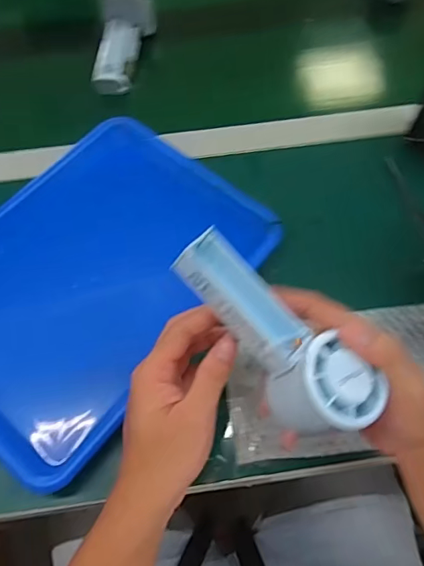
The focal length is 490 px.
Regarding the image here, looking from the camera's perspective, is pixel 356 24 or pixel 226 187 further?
pixel 356 24

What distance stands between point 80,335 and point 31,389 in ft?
0.24

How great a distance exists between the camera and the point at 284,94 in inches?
33.22

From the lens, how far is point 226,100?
867 millimetres

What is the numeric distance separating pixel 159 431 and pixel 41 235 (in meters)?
0.29

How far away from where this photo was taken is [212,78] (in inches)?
33.73

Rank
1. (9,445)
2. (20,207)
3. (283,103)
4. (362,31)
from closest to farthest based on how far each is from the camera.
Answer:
(9,445) → (20,207) → (362,31) → (283,103)

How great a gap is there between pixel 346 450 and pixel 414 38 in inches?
36.75

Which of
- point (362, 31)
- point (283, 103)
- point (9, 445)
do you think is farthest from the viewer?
point (283, 103)

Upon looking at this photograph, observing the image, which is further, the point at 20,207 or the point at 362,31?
the point at 362,31

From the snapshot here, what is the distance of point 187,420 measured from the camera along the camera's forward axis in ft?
1.05

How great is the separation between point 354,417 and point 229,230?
271 millimetres

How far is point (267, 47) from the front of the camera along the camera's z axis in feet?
2.69

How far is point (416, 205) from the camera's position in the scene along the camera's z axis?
53.2 centimetres

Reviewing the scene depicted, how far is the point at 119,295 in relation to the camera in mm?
536

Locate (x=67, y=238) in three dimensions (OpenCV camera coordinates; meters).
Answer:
(-0.157, -0.049, 0.531)

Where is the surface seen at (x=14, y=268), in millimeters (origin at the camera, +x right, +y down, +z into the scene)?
(-207, -15, 515)

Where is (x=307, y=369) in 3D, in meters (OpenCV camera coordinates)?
(0.055, 0.050, 0.285)

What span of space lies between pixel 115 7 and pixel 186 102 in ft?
0.87

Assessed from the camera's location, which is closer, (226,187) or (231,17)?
(226,187)

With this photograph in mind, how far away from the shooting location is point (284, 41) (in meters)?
0.81

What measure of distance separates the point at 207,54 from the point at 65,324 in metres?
0.57

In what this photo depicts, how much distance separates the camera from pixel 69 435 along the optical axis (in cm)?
44.7
